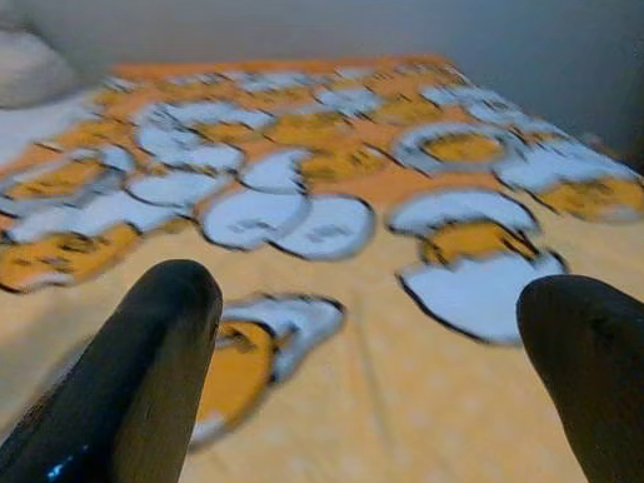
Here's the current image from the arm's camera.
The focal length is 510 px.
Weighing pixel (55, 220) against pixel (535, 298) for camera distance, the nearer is pixel (535, 298).
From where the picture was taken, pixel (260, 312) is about thirty-eight centimetres away.
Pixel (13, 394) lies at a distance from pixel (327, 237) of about twenty-seven centimetres.
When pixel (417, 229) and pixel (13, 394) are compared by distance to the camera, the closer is pixel (13, 394).
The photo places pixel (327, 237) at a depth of forty-eight centimetres.
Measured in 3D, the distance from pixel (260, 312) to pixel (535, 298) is thirty centimetres.
